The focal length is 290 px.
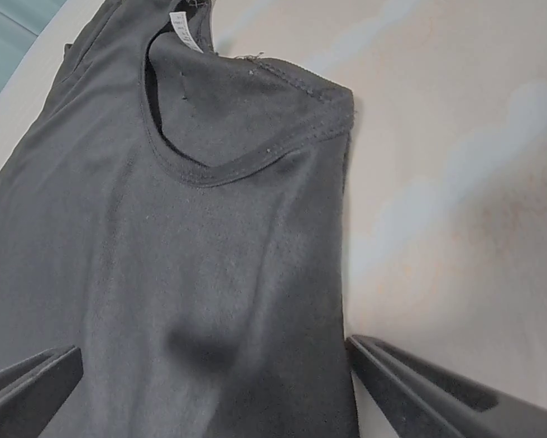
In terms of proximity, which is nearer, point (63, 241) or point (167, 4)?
point (63, 241)

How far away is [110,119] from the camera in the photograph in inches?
7.74

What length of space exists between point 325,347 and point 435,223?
0.05m

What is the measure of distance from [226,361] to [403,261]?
6.8 cm

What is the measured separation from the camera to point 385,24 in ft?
0.38

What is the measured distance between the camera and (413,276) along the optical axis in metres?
0.09

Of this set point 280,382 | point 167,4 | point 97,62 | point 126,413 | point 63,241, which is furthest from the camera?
point 97,62

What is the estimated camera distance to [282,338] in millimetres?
90

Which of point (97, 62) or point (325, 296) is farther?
point (97, 62)

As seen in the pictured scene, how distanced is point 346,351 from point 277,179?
0.06 meters

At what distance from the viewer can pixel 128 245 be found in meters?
0.14

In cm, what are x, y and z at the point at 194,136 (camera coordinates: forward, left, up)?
(14.6, 4.1, 4.4)

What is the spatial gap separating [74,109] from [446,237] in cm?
32.1

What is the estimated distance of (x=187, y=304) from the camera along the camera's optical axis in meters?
0.12

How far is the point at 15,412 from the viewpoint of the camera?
0.146 ft

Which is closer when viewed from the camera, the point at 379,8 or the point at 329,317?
the point at 329,317

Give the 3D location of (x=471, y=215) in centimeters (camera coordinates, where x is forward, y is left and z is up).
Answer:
(8.3, -6.1, 0.1)

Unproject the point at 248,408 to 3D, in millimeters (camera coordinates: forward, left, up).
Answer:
(88, 6, -63)

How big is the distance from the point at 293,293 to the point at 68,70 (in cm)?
38.2

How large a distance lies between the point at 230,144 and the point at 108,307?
109mm

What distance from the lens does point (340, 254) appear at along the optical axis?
0.320ft

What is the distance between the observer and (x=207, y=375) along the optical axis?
0.328ft

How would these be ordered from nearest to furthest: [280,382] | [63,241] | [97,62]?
[280,382] < [63,241] < [97,62]
